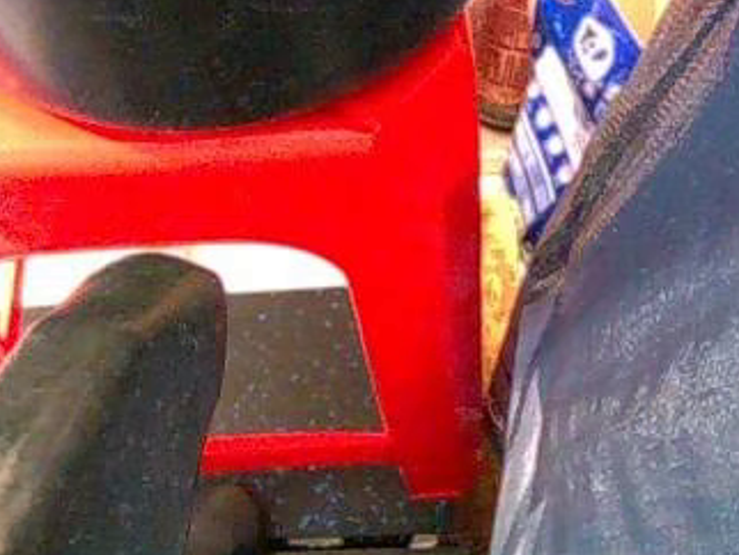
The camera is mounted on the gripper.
(1) What distance is point (125, 409) from the camera at? (in mm) Leave out the unit.
Solution: 69
(2) Compute the depth of point (728, 35) in camera coordinates. (in mm) Leave out the unit.
Solution: 301
(3) Depth of point (313, 420) from the viewer? (in mm) Leave out the unit.
Solution: 694
